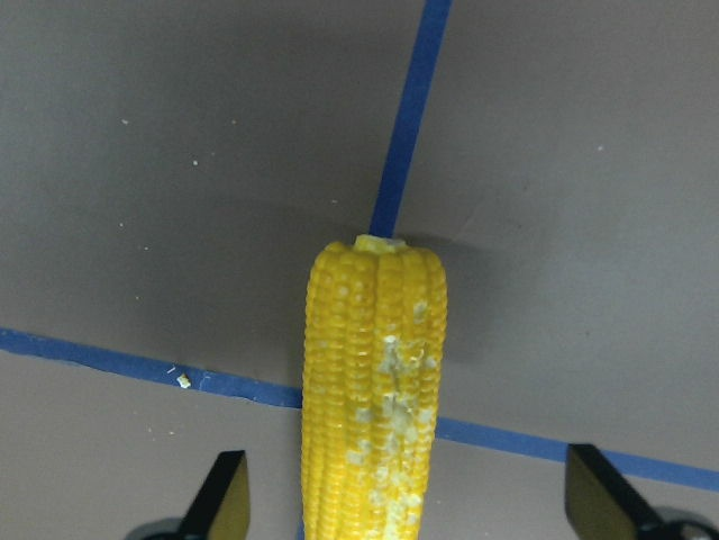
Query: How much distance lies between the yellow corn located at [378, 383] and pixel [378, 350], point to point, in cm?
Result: 1.1 cm or so.
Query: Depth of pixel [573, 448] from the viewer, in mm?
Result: 141 mm.
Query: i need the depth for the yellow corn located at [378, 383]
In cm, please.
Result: Depth: 17.6 cm.
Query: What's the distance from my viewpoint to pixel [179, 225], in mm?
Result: 210 mm, roughly.
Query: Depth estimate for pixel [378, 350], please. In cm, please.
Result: Depth: 17.5 cm.
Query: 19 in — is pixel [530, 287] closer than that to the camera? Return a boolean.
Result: True
